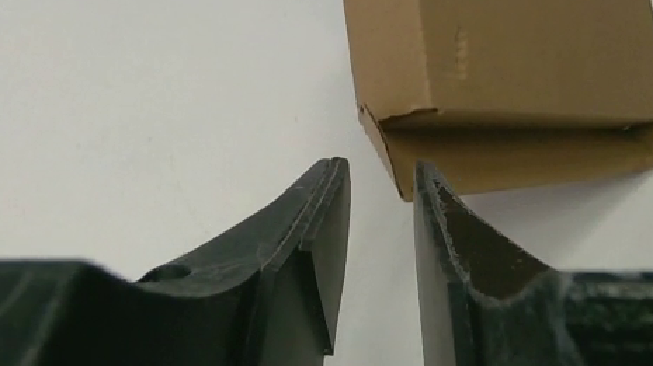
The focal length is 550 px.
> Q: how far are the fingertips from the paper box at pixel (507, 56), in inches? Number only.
2.9
